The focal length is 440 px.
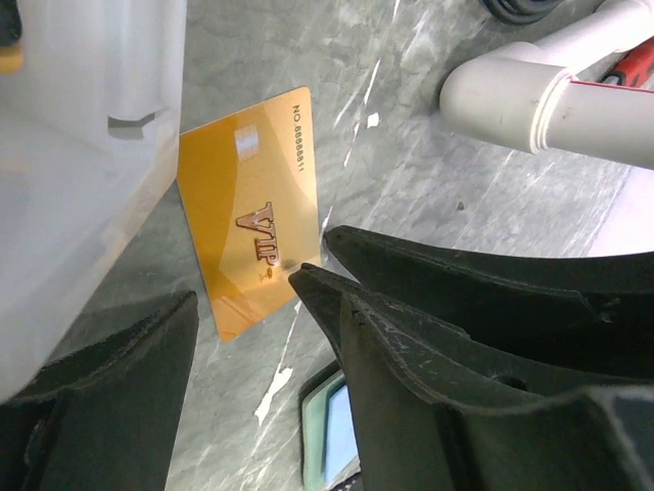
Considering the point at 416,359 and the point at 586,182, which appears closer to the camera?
the point at 416,359

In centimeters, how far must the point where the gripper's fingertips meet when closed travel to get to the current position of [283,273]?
3.1

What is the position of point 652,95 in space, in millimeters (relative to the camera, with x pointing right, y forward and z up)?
(116, 169, 54)

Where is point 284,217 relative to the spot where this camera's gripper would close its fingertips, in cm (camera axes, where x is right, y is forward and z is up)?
(0.5, 1.7, 2.9)

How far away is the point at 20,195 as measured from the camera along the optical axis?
0.313ft

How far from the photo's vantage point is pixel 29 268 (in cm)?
10.4

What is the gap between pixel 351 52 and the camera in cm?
15.5

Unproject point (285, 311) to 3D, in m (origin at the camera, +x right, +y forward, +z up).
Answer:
(-0.018, 0.191, -0.029)

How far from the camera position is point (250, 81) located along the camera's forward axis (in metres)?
0.130

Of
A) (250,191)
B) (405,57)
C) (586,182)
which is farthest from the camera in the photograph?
(586,182)

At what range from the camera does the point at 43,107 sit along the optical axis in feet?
0.299

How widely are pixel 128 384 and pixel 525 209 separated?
1.142 feet

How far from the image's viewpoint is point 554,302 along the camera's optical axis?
0.152 m

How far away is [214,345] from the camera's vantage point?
0.166 meters

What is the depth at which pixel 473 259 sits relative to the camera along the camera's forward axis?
16.6 centimetres

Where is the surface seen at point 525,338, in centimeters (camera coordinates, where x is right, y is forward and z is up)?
(7.1, 16.6, -3.4)

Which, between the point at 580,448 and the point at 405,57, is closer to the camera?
the point at 580,448

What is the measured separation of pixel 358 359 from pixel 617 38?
0.879 feet

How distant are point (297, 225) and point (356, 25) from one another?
73mm

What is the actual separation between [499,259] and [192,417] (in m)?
0.134

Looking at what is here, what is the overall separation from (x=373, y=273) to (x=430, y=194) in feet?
0.252

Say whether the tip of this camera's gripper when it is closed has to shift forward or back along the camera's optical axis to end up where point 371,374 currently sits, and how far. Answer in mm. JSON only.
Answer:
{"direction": "back", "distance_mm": 49}

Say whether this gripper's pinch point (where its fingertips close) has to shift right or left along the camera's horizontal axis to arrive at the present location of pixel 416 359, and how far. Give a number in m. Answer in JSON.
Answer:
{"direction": "right", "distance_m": 0.038}

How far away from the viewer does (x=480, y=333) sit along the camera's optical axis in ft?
0.574

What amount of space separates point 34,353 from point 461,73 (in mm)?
194

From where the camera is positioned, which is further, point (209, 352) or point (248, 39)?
point (209, 352)

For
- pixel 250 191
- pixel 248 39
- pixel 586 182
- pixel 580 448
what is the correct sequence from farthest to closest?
pixel 586 182
pixel 250 191
pixel 248 39
pixel 580 448
